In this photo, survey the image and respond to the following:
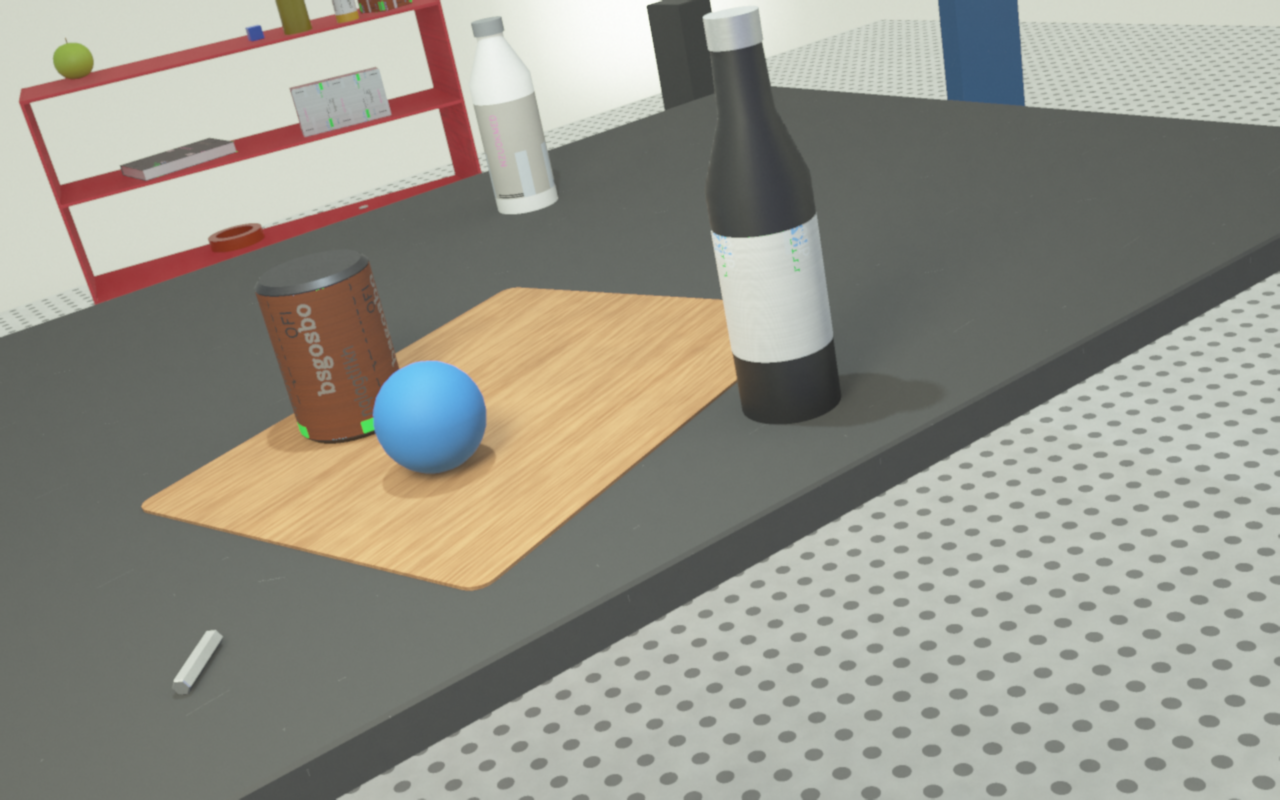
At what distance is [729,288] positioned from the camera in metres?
0.757

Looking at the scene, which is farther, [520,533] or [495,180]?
[495,180]

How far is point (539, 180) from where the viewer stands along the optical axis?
4.288 feet

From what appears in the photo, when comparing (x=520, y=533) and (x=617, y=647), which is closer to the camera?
(x=520, y=533)

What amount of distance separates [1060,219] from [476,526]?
0.532 m

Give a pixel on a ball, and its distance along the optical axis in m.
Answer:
(430, 417), 0.761 m

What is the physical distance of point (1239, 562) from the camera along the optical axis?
6.793 feet

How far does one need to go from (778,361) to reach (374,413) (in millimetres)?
237

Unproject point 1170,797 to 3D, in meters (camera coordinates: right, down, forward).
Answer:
(0.657, 0.492, 1.656)

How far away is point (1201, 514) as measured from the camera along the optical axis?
7.252 ft

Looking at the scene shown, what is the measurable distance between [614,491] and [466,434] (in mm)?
97

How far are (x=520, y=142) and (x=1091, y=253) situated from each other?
0.575 m

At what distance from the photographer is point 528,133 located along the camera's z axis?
128.8 cm

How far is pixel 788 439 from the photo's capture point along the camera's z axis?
2.492ft

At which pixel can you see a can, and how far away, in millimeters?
(328, 341), 838 millimeters

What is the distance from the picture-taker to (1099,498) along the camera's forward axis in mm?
2314

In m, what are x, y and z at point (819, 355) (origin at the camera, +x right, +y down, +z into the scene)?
(0.103, -0.025, 0.767)

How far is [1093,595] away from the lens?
2064mm

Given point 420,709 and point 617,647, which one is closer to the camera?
point 420,709
